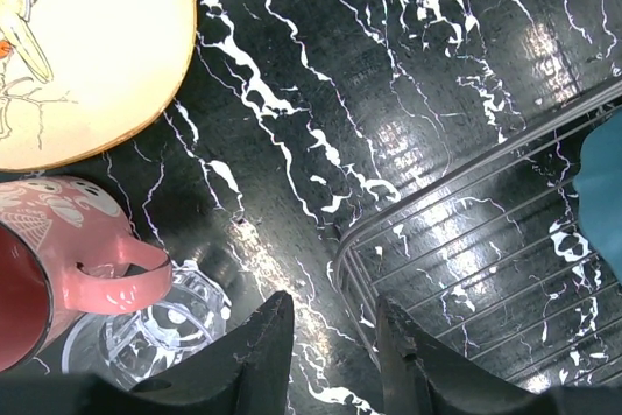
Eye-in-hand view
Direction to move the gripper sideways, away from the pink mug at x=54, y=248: right.
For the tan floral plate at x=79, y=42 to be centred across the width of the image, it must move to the right.
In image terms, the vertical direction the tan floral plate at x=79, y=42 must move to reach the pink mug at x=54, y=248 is down.
